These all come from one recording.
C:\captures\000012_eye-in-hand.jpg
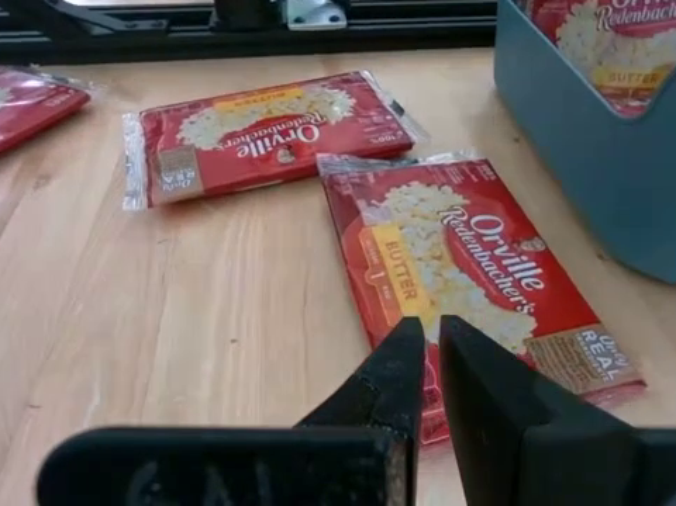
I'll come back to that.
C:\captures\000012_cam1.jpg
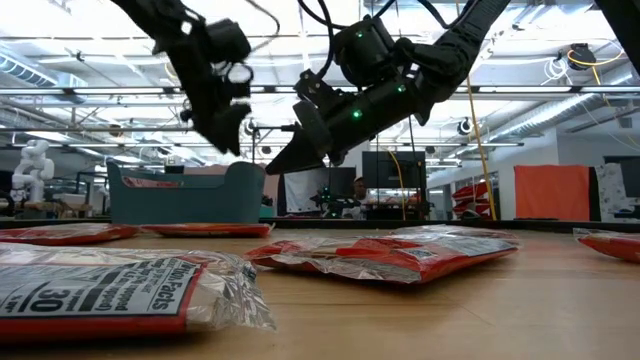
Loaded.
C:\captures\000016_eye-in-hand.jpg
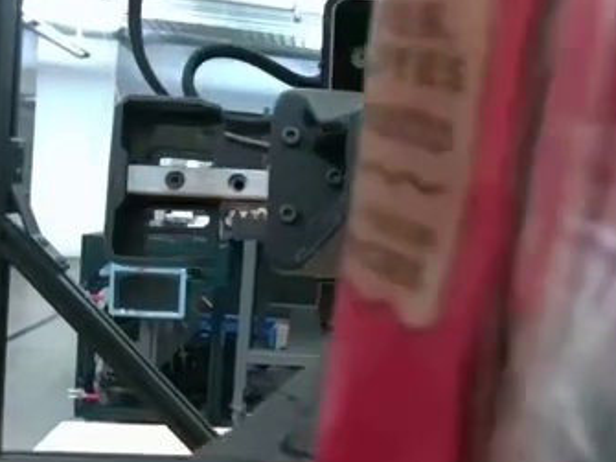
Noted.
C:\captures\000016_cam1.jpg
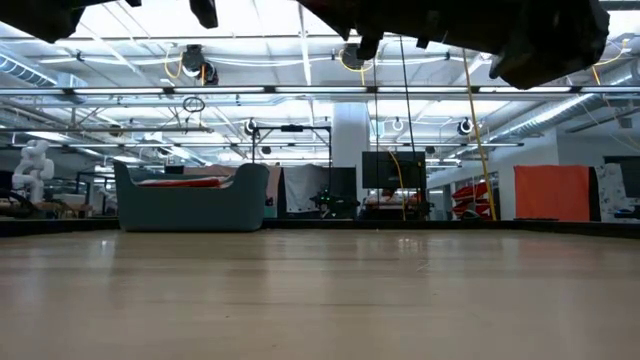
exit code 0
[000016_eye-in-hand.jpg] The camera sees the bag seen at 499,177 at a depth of 5.1 centimetres.
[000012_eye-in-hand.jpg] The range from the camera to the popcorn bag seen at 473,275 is 20.5 centimetres.
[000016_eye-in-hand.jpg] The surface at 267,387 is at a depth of 272.0 centimetres.
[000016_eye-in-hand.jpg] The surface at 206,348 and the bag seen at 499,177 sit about 276.8 centimetres from each other.
